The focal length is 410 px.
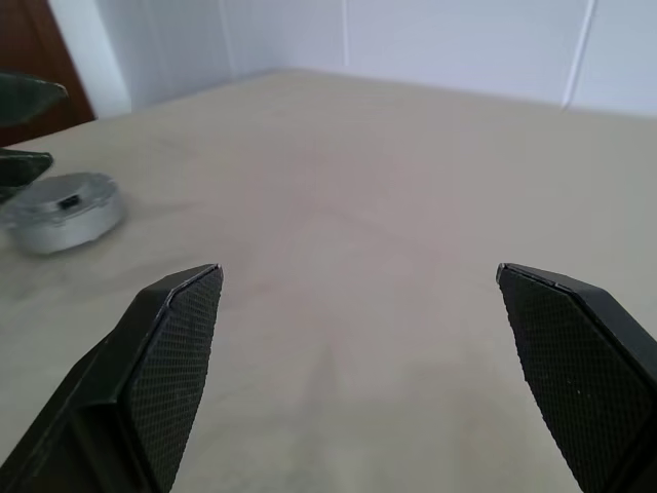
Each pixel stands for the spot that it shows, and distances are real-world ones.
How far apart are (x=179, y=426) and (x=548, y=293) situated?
76 mm

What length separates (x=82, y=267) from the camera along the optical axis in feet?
0.996

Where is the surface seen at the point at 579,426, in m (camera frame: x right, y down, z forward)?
(0.045, 0.032, 0.071)

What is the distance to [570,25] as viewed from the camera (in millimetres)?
478

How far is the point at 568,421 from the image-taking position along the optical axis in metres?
0.074

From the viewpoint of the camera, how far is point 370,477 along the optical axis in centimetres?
15.6

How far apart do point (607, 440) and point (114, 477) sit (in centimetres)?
7.6

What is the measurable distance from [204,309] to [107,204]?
0.299m

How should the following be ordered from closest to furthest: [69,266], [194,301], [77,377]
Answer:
[77,377], [194,301], [69,266]

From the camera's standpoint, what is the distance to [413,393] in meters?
0.180

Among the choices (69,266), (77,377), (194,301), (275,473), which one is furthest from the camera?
(69,266)

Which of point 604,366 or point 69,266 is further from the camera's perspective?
point 69,266

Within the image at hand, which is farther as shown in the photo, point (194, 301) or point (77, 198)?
point (77, 198)

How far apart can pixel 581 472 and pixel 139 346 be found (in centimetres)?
7.8

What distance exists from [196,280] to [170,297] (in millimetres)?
12

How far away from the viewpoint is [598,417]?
0.217 feet

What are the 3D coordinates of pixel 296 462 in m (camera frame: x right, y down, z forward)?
(-0.011, 0.089, 0.164)

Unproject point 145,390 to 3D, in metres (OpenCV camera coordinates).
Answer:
(-0.028, 0.023, 0.062)

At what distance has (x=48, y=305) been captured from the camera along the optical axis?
0.270 m

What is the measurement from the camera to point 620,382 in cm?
6.2

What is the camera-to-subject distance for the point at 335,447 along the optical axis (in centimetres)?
16.8

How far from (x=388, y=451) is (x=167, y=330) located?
127mm

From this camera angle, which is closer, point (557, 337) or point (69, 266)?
point (557, 337)
